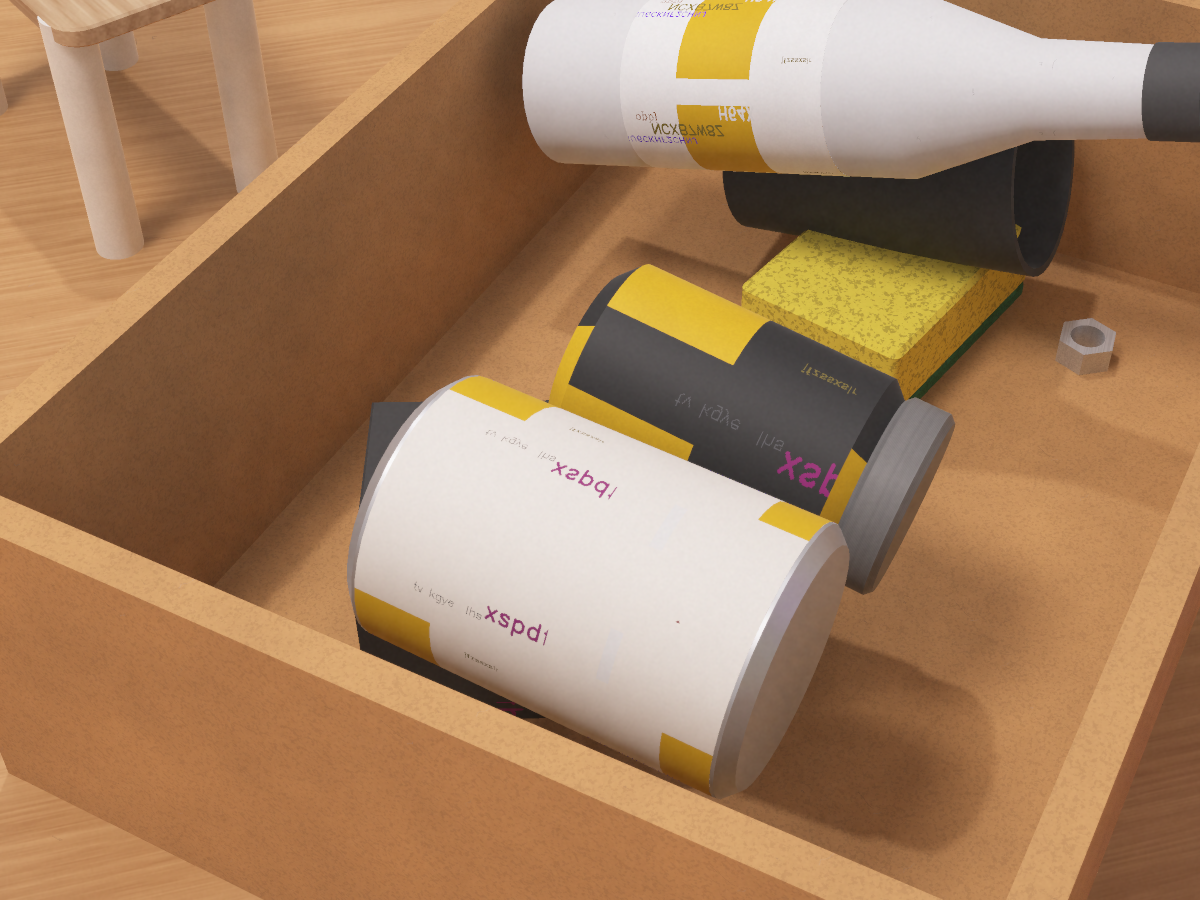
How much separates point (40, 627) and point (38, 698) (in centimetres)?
3.8

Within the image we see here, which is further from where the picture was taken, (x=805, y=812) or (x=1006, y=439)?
(x=1006, y=439)

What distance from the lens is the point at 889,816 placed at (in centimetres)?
52.3

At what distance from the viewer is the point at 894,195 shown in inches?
24.85

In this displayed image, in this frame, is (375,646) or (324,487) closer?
(375,646)

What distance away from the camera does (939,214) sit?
2.049ft

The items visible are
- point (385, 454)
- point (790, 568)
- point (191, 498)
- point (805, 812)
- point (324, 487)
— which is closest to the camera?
point (790, 568)

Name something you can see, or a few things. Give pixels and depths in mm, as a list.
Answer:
- nut [1085,346]: 673 mm
- bottle [833,86]: 577 mm

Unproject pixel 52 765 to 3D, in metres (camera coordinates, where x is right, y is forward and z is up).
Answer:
(-0.159, 0.520, -0.092)

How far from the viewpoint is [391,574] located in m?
0.441

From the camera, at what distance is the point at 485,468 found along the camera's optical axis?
0.436m

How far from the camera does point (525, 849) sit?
0.417 meters

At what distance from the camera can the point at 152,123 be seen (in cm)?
79.3

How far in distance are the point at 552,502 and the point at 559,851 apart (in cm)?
8.2

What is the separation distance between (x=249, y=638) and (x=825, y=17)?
11.49 inches

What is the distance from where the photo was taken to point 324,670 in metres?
0.414

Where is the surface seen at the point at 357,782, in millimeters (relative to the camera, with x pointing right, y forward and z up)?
(-59, 436, -81)

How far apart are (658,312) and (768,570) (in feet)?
0.352
